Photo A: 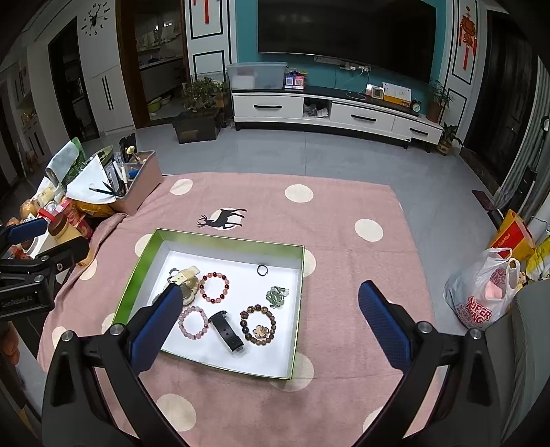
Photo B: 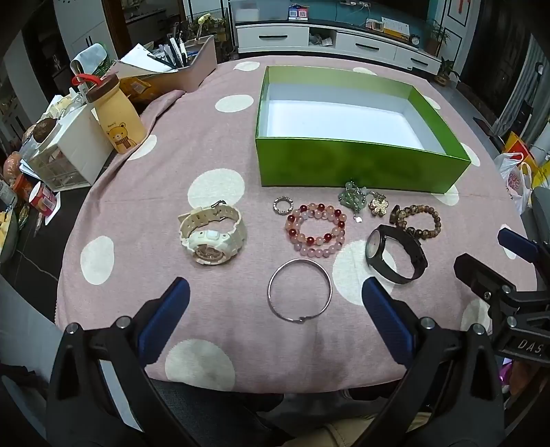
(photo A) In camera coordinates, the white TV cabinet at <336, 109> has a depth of 1546 millimeters.
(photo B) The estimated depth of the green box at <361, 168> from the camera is 215 millimeters.
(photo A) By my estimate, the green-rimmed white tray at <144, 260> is 323 millimeters from the camera.
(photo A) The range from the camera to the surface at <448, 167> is 1580 millimeters.
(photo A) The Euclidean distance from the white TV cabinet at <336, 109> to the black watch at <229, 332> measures 1802 millimeters.
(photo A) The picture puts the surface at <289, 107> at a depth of 1583 millimeters.
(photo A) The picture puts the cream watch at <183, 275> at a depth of 314 millimeters.
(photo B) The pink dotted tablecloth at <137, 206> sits 241 millimeters from the camera.
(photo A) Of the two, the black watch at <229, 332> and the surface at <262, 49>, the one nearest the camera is the black watch at <229, 332>.
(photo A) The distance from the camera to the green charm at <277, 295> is 351 millimeters.
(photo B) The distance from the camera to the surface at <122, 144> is 282 millimeters.
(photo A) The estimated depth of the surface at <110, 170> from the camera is 439 millimeters.
